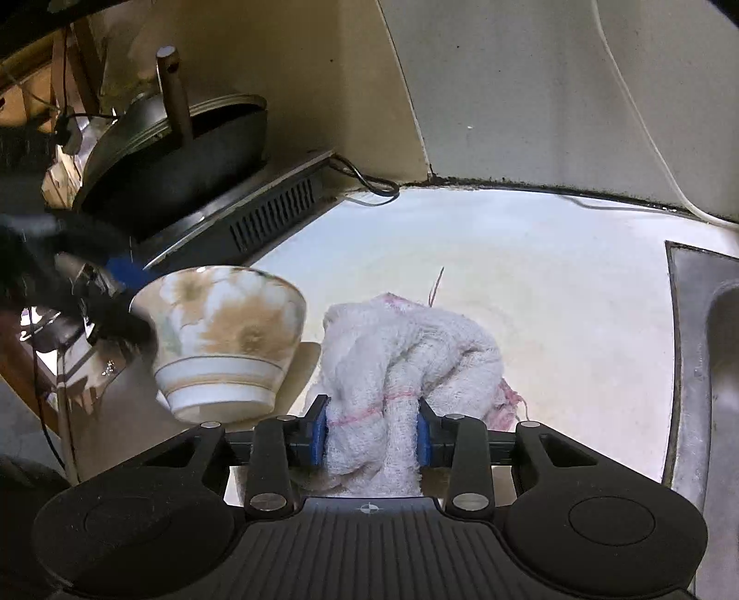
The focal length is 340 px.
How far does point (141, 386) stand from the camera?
29.4 cm

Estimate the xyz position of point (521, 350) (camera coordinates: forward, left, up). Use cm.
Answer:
(19.7, -10.0, -2.0)

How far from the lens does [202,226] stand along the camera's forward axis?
0.341 metres

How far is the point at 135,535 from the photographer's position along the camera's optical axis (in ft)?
0.131

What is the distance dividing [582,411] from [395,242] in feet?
0.816

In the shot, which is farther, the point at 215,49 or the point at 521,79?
the point at 215,49

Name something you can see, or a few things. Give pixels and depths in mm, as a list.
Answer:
- dark pan (175,153): 298 mm
- pale counter (530,258): 263 mm
- white cloth (407,360): 133 mm
- bowl (227,341): 170 mm

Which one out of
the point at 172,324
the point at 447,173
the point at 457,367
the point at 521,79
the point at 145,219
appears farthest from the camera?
the point at 447,173

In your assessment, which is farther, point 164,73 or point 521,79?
point 521,79

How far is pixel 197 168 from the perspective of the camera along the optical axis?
330 mm

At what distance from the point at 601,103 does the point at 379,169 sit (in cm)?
32.7

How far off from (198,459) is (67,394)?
1.498 ft

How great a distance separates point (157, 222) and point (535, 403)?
40.7cm

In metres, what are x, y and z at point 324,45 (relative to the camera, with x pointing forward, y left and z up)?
(0.374, 0.049, 0.381)

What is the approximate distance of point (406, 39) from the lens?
1.031 feet

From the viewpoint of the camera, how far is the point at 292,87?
1.502 feet

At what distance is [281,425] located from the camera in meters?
0.089

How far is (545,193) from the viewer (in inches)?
13.44
